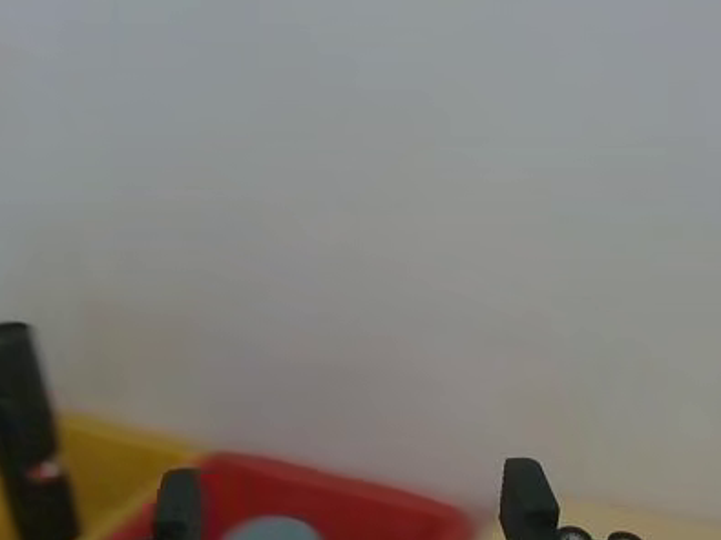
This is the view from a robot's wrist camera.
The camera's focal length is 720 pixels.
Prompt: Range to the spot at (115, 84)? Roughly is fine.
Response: That's 44 cm.

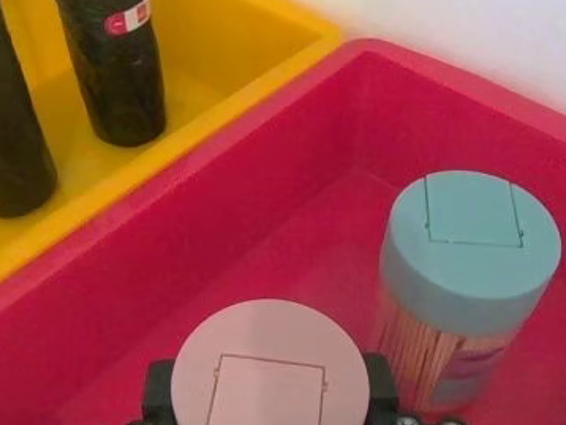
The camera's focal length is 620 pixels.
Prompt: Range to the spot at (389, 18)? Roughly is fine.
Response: That's 29 cm.

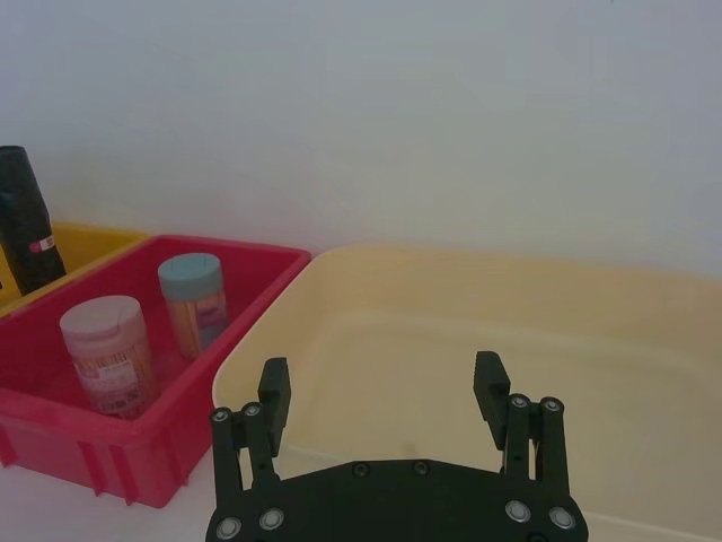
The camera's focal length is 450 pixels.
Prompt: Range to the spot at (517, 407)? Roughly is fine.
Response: That's 15 cm.

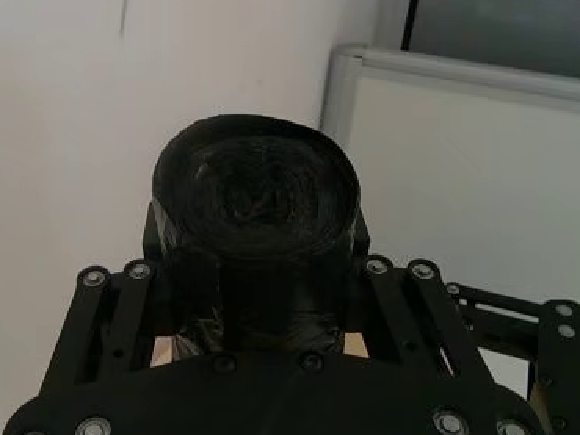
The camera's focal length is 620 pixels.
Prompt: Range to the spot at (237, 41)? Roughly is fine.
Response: That's 44 cm.

